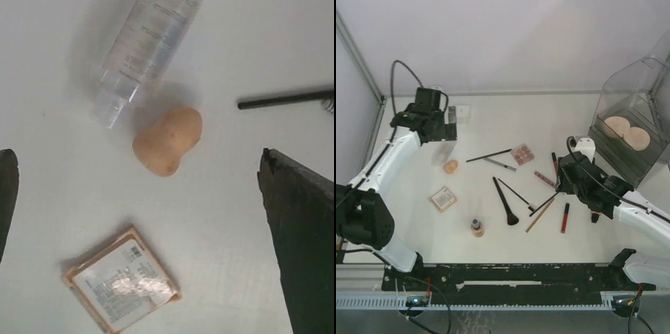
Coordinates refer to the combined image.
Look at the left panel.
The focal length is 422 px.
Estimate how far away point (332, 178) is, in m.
0.34
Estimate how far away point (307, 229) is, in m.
0.10
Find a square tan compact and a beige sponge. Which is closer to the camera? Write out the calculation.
Square tan compact: pixel (122, 280), depth ≈ 34.1 cm
Beige sponge: pixel (167, 140), depth ≈ 29.4 cm
Depths: 29.4 < 34.1
Answer: beige sponge
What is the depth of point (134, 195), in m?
0.33
